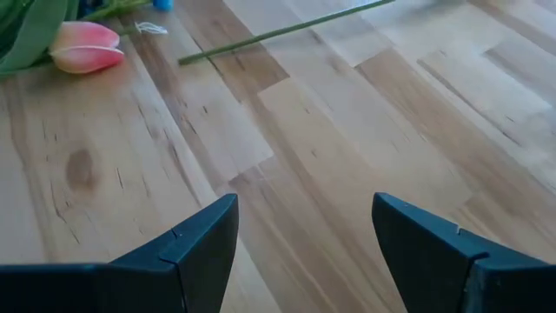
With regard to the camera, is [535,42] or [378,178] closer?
[378,178]

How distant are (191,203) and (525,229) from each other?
188 mm

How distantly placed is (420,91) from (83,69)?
0.245 meters

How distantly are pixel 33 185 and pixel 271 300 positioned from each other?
161 mm

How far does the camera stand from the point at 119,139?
18.7 centimetres

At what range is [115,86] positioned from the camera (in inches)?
8.22

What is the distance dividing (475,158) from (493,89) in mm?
63

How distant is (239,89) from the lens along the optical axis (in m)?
0.205

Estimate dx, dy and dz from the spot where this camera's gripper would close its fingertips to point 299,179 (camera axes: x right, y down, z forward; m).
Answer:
(-0.001, -0.005, 0.062)

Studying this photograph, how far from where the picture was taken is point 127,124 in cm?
19.2

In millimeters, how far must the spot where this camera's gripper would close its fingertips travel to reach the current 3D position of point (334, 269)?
57

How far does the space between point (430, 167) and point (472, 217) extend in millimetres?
36

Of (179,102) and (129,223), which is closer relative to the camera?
(129,223)

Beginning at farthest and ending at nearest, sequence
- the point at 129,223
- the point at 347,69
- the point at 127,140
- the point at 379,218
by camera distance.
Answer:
the point at 347,69
the point at 127,140
the point at 129,223
the point at 379,218

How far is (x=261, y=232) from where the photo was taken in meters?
0.157

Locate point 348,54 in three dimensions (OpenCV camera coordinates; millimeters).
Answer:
(51, -81, 219)

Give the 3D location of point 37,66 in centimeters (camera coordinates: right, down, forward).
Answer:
(-17.8, -6.6, 20.2)

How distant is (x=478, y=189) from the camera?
166 mm

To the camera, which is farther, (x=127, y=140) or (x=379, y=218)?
(x=127, y=140)

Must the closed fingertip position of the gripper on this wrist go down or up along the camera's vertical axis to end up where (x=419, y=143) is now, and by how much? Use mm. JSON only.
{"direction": "up", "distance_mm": 28}

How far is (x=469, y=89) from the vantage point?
0.658ft

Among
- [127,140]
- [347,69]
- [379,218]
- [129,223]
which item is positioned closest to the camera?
[379,218]

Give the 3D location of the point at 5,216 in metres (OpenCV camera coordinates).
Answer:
(-0.163, 0.034, 0.164)

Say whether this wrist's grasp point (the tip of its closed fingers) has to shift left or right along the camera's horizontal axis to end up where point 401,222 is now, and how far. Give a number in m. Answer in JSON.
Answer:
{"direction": "right", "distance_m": 0.025}

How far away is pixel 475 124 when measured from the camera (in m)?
0.187

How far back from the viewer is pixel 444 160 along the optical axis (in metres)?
0.175

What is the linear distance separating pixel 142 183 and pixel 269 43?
142 millimetres
